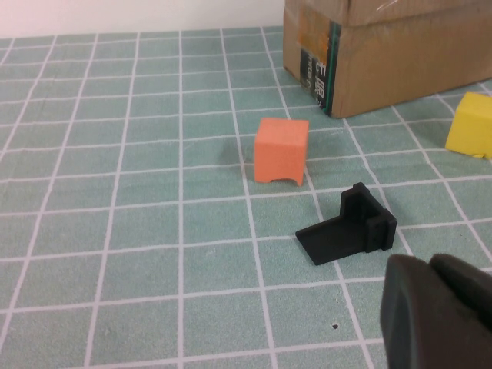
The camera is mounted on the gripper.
**Question:** To grasp the orange block, what opening width is needed?
**Answer:** 37 mm

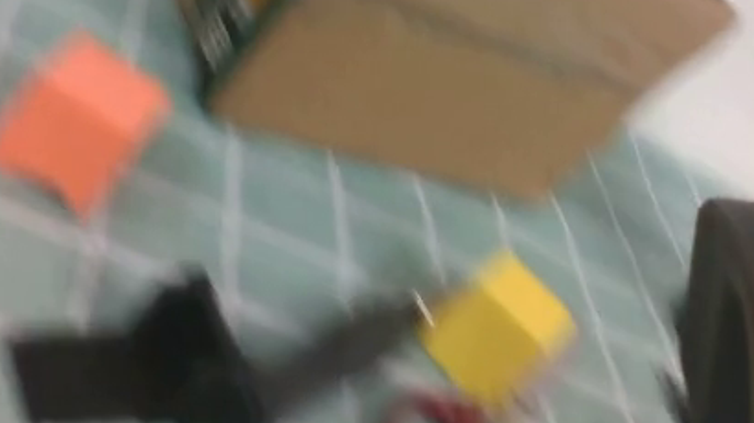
**Question:** To grasp the yellow block, what opening width is needed?
**Answer:** 49 mm

